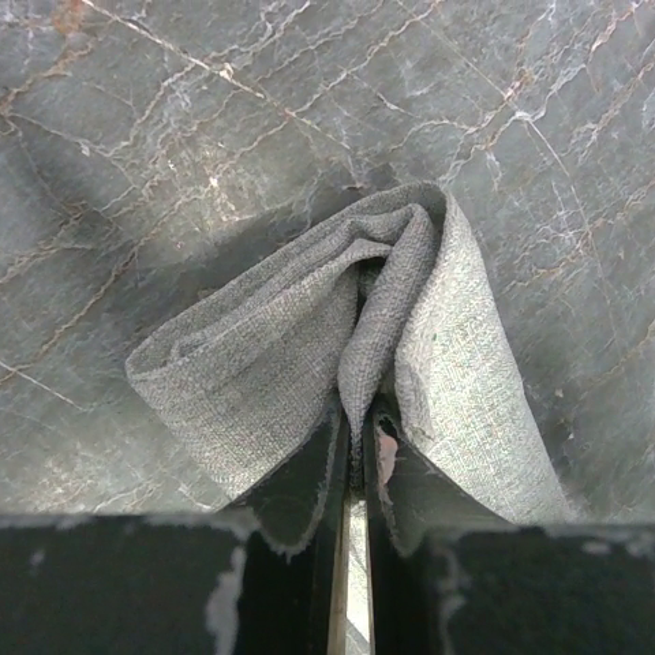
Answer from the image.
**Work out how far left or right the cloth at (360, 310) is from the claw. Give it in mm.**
1 millimeter right

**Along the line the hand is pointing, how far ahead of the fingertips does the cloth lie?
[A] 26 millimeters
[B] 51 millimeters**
[A] 26 millimeters

